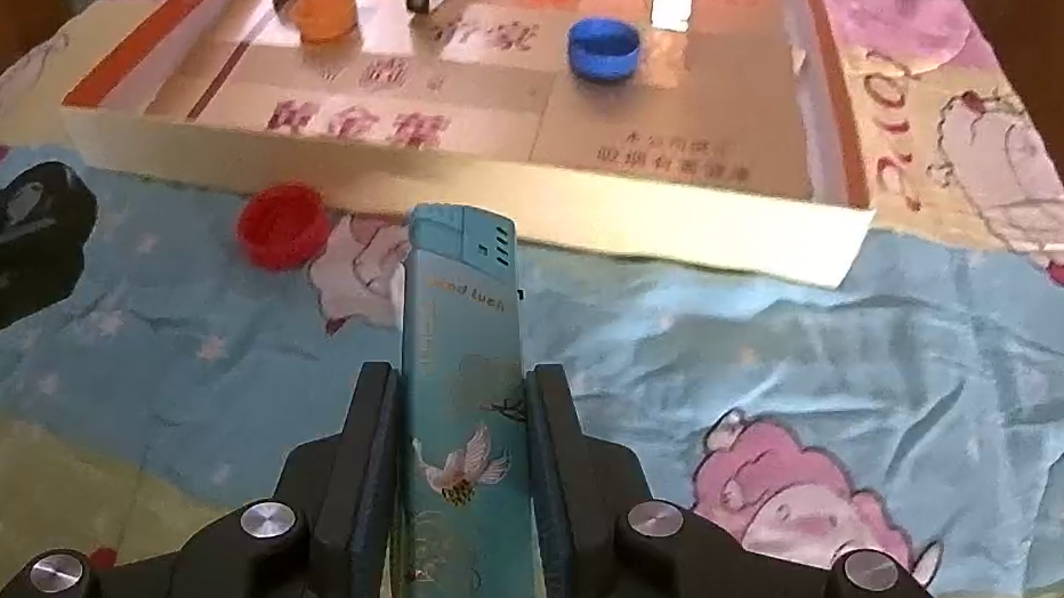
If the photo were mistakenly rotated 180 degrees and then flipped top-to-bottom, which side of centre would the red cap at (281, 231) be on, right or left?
Right

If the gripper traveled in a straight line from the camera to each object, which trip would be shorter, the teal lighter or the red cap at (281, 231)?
The teal lighter

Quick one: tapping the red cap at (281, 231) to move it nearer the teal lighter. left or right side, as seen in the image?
Left

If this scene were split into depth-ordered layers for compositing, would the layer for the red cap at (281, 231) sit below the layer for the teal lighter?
Yes

